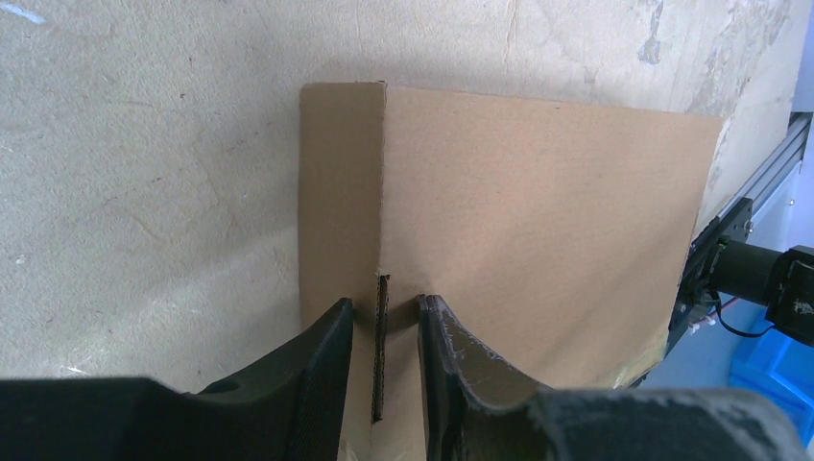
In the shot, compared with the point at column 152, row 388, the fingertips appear higher.
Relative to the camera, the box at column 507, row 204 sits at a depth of 16 cm.
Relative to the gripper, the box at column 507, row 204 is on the right.
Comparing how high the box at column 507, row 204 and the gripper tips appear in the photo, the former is higher.
